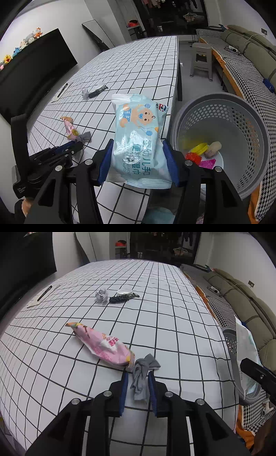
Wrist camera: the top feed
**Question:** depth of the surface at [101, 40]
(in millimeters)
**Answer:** 1850 millimeters

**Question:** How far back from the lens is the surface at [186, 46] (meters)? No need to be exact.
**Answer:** 2.38 meters

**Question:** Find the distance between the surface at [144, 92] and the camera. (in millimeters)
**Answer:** 264 millimeters

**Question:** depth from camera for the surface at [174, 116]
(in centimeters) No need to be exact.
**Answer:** 22 centimeters

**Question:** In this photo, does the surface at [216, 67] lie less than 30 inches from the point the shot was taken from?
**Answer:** no

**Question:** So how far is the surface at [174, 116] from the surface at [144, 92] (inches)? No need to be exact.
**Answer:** 4 inches

